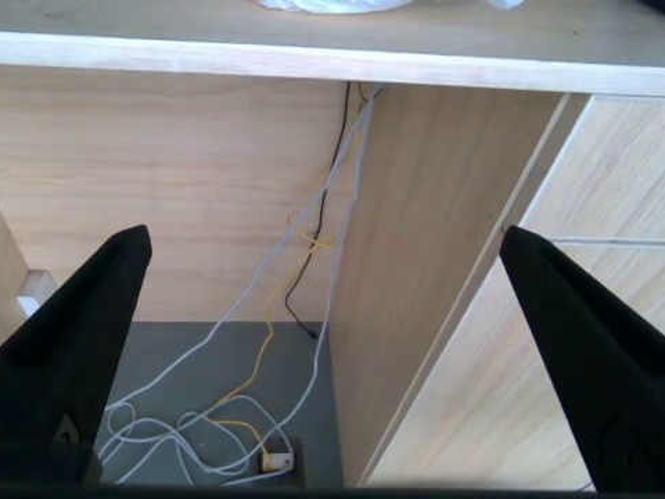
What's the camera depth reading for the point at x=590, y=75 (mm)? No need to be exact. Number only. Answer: 354
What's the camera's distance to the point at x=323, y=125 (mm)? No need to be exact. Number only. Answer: 962
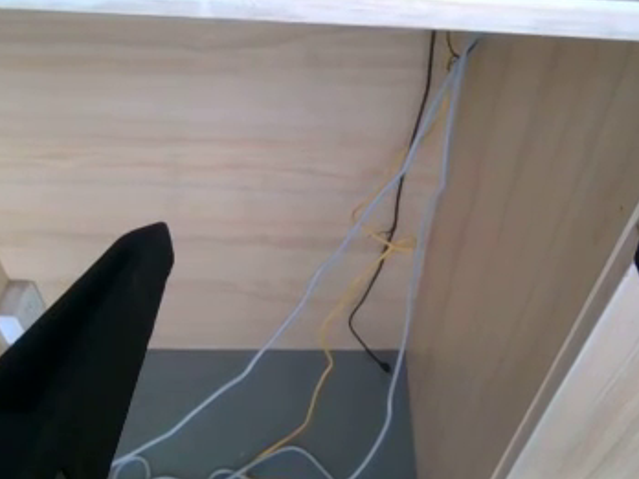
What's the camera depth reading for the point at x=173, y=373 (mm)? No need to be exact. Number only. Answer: 1405
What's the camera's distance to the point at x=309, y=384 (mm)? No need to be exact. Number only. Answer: 1375
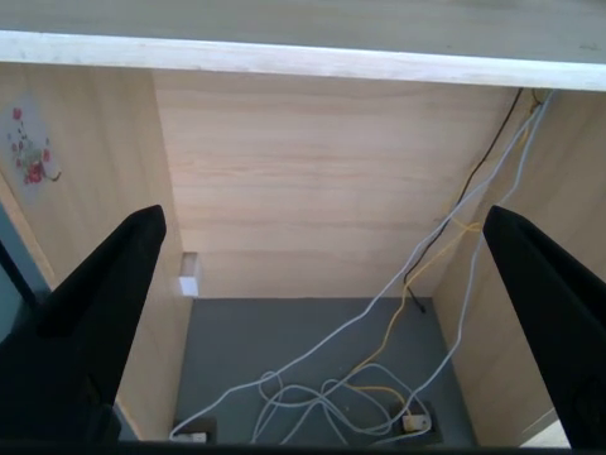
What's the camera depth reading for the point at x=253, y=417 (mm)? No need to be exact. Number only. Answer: 1185
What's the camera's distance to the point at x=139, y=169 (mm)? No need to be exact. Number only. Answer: 767
